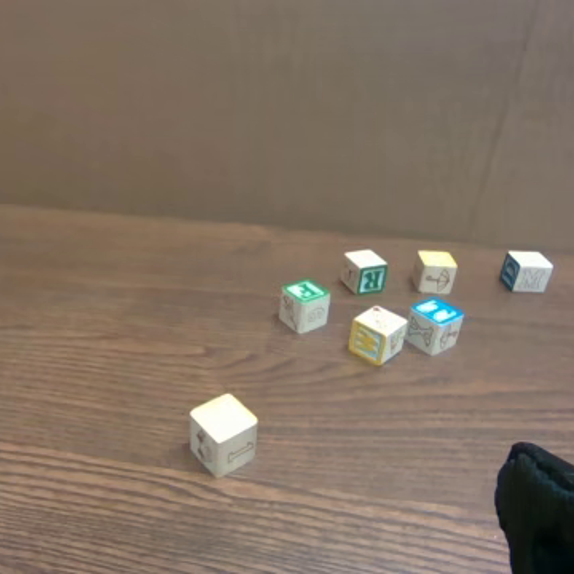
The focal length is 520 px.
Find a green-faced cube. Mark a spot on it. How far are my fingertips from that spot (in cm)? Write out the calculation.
Where the fingertips would meet: at (217, 472), depth: about 9.5 cm
Green-faced cube: at (303, 311), depth: about 41.6 cm
Ahead = object depth - fingertip depth = 41.6 - 9.5 = 32.1 cm
Right of the fingertips: about 6.6 cm
Down from the fingertips: about -1.6 cm
Distance = sqrt(ahead^2 + right^2 + down^2) = sqrt(32.1^2 + 6.6^2 + (-1.6)^2) = 32.8 cm
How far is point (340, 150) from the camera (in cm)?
57.9
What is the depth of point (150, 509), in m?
0.281
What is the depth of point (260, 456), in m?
0.315
